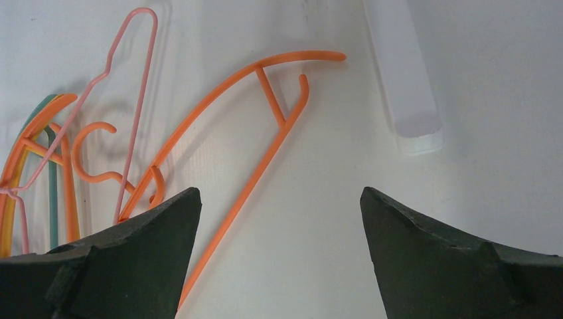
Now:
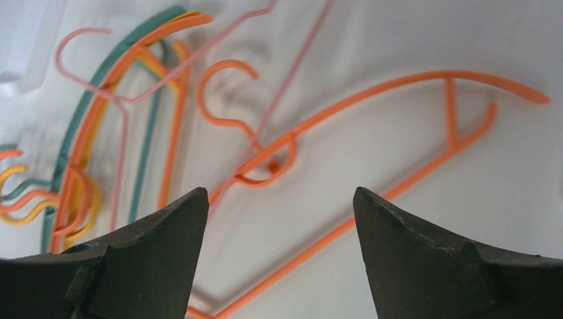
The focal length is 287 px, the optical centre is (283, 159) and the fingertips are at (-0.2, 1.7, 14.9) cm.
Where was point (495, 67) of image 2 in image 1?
[297, 44]
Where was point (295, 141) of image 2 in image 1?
[159, 172]
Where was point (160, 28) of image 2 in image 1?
[34, 118]
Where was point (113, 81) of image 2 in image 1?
[10, 177]
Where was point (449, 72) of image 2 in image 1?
[257, 64]
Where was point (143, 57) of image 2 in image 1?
[31, 148]
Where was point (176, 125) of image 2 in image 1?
[68, 194]
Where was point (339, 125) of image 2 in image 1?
[194, 144]
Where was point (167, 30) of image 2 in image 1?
[42, 118]
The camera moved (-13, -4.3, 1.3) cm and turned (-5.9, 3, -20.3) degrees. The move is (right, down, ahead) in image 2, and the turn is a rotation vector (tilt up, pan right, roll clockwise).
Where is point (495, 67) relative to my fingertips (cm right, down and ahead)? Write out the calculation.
Match in image 1: (297, 44)
Lens distortion: small
Without the rotation = (297, 44) rotated by (5.9, -3, 20.3) degrees = (329, 19)
Parallax in x = 329 − 495 = -166 px
Pixels from centre = 329 − 283 = 46 px
Depth = (focal length × move right − pixels from centre × move ahead) ÷ parallax = (287 × (-13) − 46 × 1.3) ÷ (-166) = (-3731 − 59.8) ÷ (-166) = -3790.8 ÷ (-166) = 22.8 cm
Right of the camera ≈ 17.0 cm
Down from the camera ≈ -7.4 cm
From the fingertips = (right, down, depth) − fingertips = (17.0, -7.4, 22.8) − (-0.2, 1.7, 14.9) = (17.2, -9.1, 7.9) cm
Between the fingers? no
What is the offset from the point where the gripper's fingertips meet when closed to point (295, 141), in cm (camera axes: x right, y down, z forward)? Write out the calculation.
Match in image 1: (159, 172)
Lens distortion: small
Without the rotation = (159, 172) rotated by (5.9, -3, 20.3) degrees = (148, 95)
Parallax in x = 148 − 295 = -147 px
Pixels from centre = 148 − 283 = -135 px
Depth = (focal length × move right − pixels from centre × move ahead) ÷ parallax = (287 × (-13) − (-135) × 1.3) ÷ (-147) = (-3731 − (-175.5)) ÷ (-147) = -3555.5 ÷ (-147) = 24.2 cm
Right of the camera = (x − centre x) × depth ÷ focal length = (295 − 283) × 24.2 ÷ 287 = 1.0 cm
Down from the camera = (y − centre y) × depth ÷ focal length = (141 − 159) × 24.2 ÷ 287 = -1.5 cm
From the fingertips = (right, down, depth) − fingertips = (1.0, -1.5, 24.2) − (-0.2, 1.7, 14.9) = (1.2, -3.2, 9.3) cm
Between the fingers? no
